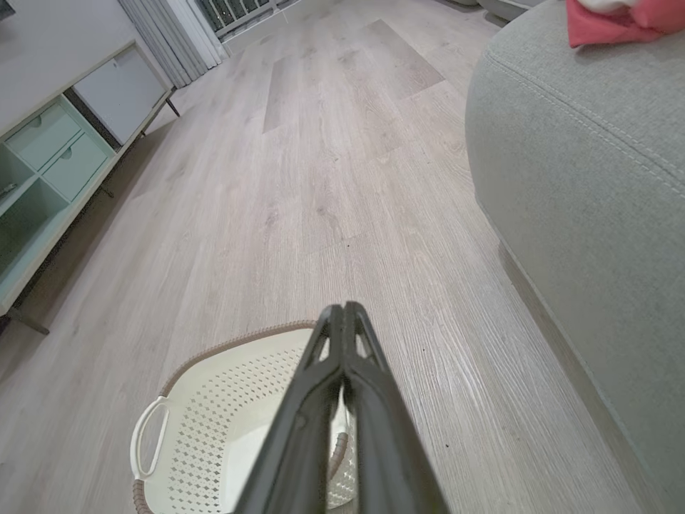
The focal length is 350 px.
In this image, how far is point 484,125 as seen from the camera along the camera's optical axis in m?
0.425

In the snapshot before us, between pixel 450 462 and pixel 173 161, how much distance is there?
1.941m

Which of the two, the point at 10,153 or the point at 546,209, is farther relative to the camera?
the point at 10,153

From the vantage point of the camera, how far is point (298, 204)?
3.507 feet

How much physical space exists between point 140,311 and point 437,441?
0.906m

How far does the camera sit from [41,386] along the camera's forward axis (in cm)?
99.2

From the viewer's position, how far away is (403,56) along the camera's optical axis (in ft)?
5.099

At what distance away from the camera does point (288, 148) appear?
4.570 feet

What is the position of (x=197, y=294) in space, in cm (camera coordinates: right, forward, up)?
(-39.5, 96.5, -10.4)

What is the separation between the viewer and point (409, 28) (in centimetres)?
180.4

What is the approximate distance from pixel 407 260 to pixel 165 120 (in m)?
2.724

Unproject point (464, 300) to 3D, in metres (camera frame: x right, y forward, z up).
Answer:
(0.210, 0.614, -0.077)

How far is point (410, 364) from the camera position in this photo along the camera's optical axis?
0.576 meters

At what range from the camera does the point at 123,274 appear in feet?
4.054

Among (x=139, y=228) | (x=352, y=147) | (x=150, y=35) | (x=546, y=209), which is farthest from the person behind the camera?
(x=150, y=35)

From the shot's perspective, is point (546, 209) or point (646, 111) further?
point (546, 209)

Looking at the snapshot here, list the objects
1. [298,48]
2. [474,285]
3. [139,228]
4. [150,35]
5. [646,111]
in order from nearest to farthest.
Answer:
[646,111] < [474,285] < [139,228] < [298,48] < [150,35]

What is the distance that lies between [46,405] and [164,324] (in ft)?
1.267

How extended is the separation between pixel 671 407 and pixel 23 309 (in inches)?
76.61

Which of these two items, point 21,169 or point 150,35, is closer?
point 21,169

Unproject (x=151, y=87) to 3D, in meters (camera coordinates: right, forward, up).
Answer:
(-1.235, 2.273, 1.097)

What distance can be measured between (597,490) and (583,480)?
0.015 meters

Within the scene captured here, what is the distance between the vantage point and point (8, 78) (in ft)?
5.518
